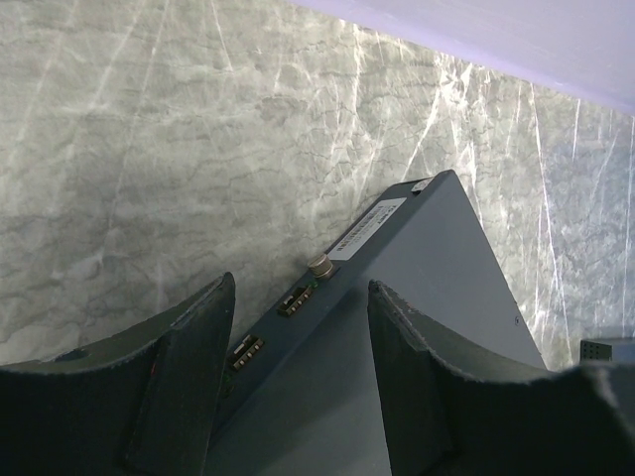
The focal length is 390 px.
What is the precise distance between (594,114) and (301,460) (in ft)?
1.441

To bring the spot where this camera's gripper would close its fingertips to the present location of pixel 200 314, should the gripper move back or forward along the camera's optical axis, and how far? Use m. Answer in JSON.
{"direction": "back", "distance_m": 0.042}

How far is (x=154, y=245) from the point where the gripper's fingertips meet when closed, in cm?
6.0

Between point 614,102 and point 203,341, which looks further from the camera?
point 614,102

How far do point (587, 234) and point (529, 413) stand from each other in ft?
1.365

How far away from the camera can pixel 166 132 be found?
0.511ft

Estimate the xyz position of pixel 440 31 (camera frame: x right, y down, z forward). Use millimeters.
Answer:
(80, -135, 248)

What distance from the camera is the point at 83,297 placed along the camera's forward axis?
0.139 meters

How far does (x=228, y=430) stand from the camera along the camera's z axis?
12.5cm

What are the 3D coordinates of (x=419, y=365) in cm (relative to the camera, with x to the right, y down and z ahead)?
(2.1, 2.5, 7.9)

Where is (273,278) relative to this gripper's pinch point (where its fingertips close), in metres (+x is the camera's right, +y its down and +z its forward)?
(-0.014, 0.000, 0.033)

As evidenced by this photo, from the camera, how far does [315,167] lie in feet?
0.646

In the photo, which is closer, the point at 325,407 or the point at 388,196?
the point at 325,407

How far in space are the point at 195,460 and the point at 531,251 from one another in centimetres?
30.3

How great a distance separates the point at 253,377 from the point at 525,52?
0.992 feet

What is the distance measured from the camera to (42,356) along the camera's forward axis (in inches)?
5.18

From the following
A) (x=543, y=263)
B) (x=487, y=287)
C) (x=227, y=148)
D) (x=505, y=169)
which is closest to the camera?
(x=227, y=148)

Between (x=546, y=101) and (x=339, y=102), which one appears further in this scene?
(x=546, y=101)

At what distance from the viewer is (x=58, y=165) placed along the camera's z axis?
0.443ft

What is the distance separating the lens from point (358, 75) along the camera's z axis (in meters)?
0.214

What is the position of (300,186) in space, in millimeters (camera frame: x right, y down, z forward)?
(-8, -26, 192)

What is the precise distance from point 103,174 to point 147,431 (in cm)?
10.3

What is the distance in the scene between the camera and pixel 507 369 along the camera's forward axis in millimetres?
69

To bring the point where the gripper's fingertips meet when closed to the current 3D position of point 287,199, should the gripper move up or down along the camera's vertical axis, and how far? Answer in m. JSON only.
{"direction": "up", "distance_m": 0.037}

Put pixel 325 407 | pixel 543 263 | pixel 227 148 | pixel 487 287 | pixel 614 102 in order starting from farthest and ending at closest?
pixel 614 102 > pixel 543 263 > pixel 487 287 > pixel 227 148 > pixel 325 407

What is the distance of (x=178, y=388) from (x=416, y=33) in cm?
24.2

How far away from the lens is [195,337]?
0.104m
